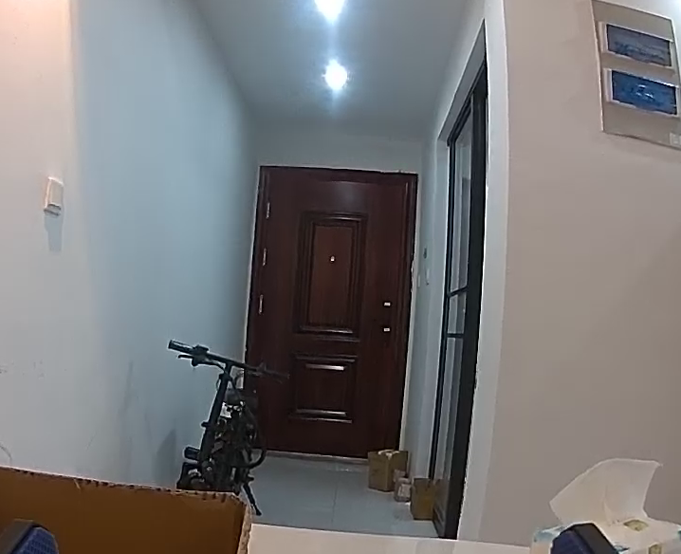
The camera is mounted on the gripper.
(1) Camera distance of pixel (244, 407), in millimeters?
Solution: 2500 millimeters
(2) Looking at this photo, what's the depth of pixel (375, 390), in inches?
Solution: 167.9 inches
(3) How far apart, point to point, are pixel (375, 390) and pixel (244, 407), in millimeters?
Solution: 1910 millimeters
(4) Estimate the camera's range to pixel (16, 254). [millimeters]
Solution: 1286 millimeters
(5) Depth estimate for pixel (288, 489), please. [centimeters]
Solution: 328.4 centimeters
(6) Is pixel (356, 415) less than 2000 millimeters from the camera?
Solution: nope
